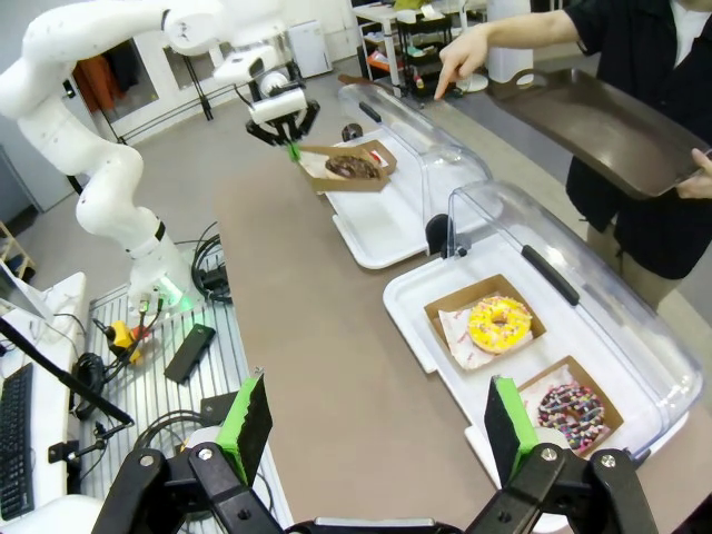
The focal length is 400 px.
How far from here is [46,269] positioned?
8.784 ft

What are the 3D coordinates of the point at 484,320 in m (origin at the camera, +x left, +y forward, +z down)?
(-0.188, 0.570, 0.064)

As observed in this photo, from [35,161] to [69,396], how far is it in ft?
12.834

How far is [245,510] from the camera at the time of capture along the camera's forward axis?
7.5cm

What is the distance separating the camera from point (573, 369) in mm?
494

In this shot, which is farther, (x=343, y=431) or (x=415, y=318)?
(x=415, y=318)

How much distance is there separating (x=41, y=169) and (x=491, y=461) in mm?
4722

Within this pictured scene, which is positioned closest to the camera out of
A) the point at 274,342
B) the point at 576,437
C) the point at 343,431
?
the point at 576,437

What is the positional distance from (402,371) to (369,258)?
22.0 centimetres

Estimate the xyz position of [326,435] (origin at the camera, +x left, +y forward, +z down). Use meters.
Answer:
(0.042, 0.539, 0.223)

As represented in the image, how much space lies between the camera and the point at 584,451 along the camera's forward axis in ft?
1.349

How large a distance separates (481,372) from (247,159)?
2875 millimetres

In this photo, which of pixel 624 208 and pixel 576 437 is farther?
pixel 624 208

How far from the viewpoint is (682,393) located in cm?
30.9

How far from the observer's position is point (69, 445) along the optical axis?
0.674 metres

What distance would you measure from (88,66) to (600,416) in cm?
454.3

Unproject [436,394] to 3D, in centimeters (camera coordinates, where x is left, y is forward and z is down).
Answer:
(-11.4, 54.7, 16.6)

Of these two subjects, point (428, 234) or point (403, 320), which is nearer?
point (403, 320)

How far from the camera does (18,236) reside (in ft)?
10.826

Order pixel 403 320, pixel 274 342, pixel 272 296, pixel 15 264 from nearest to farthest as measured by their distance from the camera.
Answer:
pixel 403 320 < pixel 274 342 < pixel 272 296 < pixel 15 264

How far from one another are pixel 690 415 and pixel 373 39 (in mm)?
3703

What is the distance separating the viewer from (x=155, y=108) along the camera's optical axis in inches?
150.06

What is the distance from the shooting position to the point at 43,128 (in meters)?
0.586
